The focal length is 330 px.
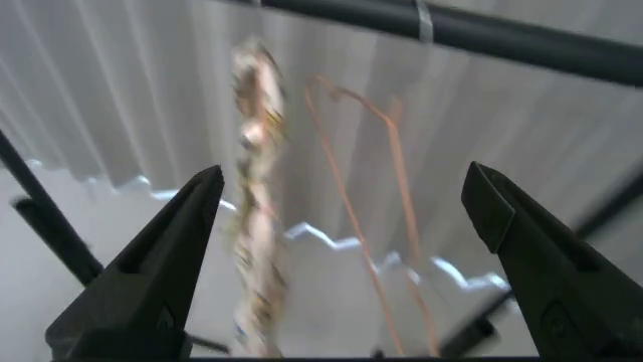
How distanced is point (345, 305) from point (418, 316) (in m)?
0.275

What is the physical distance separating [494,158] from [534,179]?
138 mm

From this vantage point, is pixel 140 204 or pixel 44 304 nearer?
pixel 44 304

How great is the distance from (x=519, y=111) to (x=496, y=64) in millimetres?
139

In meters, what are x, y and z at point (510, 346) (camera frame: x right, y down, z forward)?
(0.719, 0.616, 1.179)

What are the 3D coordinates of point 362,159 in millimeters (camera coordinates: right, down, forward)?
(147, -62, 1033)

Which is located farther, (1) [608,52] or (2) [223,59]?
(2) [223,59]

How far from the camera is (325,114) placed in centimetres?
95.7

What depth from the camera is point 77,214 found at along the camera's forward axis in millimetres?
1347

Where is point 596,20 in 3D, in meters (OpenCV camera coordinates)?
(0.541, -0.303, 0.617)

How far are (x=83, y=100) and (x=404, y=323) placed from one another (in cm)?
140.2

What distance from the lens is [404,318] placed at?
1194 millimetres

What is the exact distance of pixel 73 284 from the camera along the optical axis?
1151 mm

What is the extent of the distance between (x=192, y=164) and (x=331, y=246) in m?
0.647

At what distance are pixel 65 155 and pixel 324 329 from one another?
1277 mm

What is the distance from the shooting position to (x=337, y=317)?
3.865 feet

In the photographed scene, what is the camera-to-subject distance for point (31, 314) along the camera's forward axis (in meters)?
1.068

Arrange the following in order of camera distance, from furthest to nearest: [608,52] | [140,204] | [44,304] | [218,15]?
[140,204]
[44,304]
[218,15]
[608,52]

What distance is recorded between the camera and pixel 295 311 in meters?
1.179

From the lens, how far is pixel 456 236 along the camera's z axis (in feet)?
3.724

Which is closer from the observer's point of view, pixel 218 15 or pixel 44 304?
pixel 218 15

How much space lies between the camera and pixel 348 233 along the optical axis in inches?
52.16

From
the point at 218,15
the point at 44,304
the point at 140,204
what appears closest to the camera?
the point at 218,15
